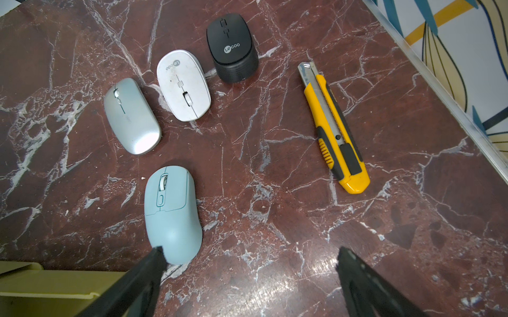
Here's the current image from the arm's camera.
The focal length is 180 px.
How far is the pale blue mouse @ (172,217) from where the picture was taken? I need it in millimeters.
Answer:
Approximately 197 millimeters.
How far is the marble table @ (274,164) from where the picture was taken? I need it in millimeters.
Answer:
Approximately 225 millimeters.
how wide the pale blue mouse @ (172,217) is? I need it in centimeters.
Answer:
Approximately 5.8 centimeters.
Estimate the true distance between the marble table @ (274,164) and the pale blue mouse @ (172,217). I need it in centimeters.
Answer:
Approximately 13.1 centimeters.
